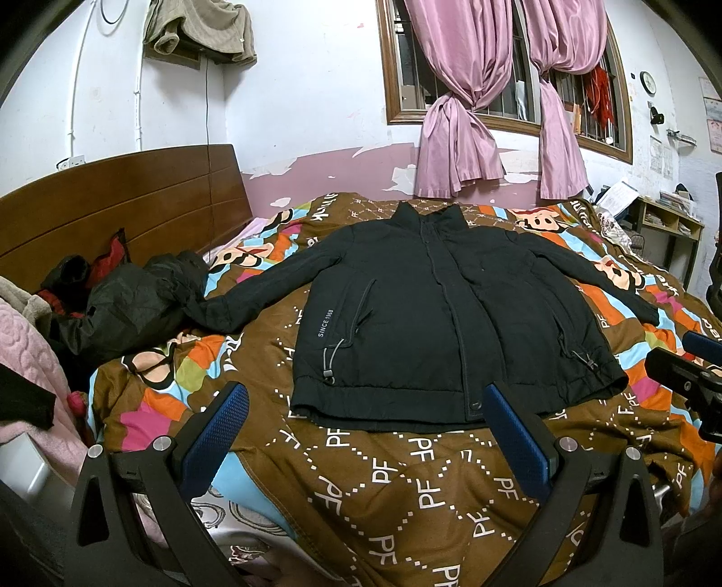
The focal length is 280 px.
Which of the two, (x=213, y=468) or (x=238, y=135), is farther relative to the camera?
(x=238, y=135)

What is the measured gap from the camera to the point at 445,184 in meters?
1.267

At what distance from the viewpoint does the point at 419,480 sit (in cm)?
18.5

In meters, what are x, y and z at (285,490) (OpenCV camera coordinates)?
(-0.059, 0.141, 0.170)

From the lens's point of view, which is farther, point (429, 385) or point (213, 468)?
point (429, 385)

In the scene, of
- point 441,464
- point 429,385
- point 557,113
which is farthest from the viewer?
point 557,113

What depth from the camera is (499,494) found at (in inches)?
6.43

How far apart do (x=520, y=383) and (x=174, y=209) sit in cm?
117.8

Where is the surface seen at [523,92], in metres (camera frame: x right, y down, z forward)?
(0.954, -1.261, 1.079)

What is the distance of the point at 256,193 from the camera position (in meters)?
1.460

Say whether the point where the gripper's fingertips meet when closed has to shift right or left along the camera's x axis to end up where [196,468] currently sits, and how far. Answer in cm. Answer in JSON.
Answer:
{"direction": "left", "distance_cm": 5.1}

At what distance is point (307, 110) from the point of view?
1200mm

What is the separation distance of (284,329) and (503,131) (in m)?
1.515

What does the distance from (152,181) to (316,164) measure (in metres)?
0.878

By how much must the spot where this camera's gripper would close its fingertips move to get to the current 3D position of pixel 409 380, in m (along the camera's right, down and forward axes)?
(0.046, 0.042, 0.140)

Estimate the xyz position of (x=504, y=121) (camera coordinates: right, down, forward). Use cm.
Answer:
(76.5, -99.2, 111.8)

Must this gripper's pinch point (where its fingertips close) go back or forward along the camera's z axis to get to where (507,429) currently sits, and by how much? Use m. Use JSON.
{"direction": "back", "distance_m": 0.051}

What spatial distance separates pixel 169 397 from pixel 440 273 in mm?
436

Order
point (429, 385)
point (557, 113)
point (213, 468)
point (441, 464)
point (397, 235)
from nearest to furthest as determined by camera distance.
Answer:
1. point (213, 468)
2. point (441, 464)
3. point (429, 385)
4. point (397, 235)
5. point (557, 113)

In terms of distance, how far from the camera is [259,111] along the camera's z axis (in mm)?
1200

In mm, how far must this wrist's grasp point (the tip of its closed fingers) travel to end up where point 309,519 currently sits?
130

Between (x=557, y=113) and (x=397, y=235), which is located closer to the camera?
(x=397, y=235)

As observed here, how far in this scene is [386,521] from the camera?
0.157m

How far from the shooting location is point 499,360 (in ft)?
0.911

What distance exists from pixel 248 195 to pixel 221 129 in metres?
0.450

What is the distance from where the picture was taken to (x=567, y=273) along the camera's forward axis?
50.9 cm

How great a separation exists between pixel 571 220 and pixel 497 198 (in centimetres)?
44.2
